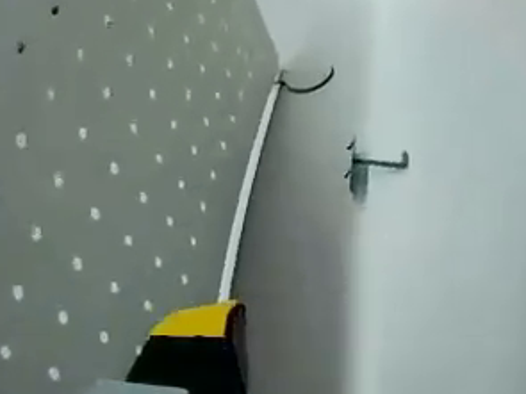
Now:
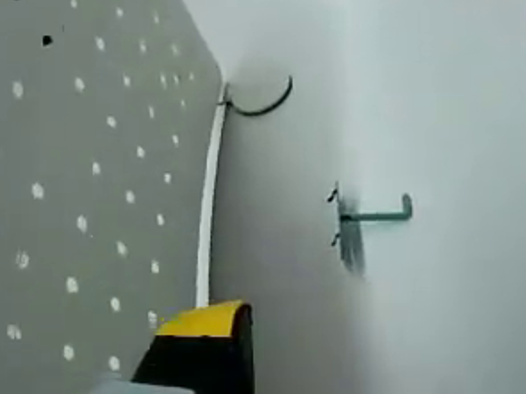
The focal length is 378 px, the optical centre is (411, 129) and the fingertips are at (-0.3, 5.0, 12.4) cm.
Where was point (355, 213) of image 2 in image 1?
[365, 159]
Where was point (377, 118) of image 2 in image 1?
[395, 97]
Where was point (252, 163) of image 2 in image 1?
[294, 128]
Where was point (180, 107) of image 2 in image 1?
[236, 86]
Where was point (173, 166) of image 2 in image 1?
[222, 136]
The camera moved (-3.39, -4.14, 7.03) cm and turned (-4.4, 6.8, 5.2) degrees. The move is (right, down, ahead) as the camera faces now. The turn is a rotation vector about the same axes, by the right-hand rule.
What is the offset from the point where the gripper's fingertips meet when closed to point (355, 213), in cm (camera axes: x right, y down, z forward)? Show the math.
Same point in image 1: (365, 159)
Lens distortion: small
Without the rotation = (365, 159) rotated by (4.4, -6.8, -5.2) degrees = (321, 136)
Disparity in y = 136 − 213 = -77 px
Pixels from centre = 136 − 129 = 7 px
Depth = (focal length × move down − pixels from centre × move ahead) / disparity = (378 × (-4.14) − 7 × 7.03) / (-77) = (-1564.92 − 49.21) / (-77) = -1614.13 / (-77) = 21.0 cm
Right of the camera ≈ -3.2 cm
Down from the camera ≈ 4.8 cm
From the fingertips = (right, down, depth) − fingertips = (-3.2, 4.8, 21.0) − (-0.3, 5.0, 12.4) = (-2.9, -0.2, 8.6) cm
Is that point where the fingertips would close? no
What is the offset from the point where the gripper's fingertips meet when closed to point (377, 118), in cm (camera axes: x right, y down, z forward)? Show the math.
Same point in image 1: (395, 97)
Lens distortion: small
Without the rotation = (395, 97) rotated by (4.4, -6.8, -5.2) degrees = (345, 71)
Disparity in y = 71 − 118 = -47 px
Pixels from centre = 71 − 129 = -58 px
Depth = (focal length × move down − pixels from centre × move ahead) / disparity = (378 × (-4.14) − (-58) × 7.03) / (-47) = (-1564.92 − (-407.74)) / (-47) = -1157.18 / (-47) = 24.6 cm
Right of the camera = (x − centre x) × depth / focal length = (377 − 411) × 24.6 / 378 = -2.2 cm
Down from the camera = (y − centre y) × depth / focal length = (118 − 129) × 24.6 / 378 = -0.7 cm
From the fingertips = (right, down, depth) − fingertips = (-2.2, -0.7, 24.6) − (-0.3, 5.0, 12.4) = (-1.9, -5.7, 12.2) cm
Is that point where the fingertips would close? no
